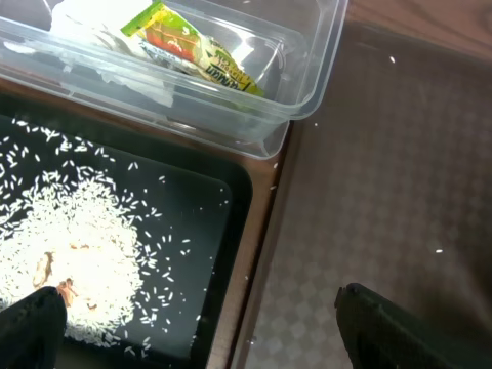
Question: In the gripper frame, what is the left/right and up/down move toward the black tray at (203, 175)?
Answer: Right 5mm and down 57mm.

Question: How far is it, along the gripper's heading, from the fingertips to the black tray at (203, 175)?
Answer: 211mm.

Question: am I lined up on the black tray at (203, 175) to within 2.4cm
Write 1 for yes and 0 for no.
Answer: 0

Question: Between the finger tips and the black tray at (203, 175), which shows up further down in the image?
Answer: The finger tips.

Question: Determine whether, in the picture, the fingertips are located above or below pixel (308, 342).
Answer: Above.

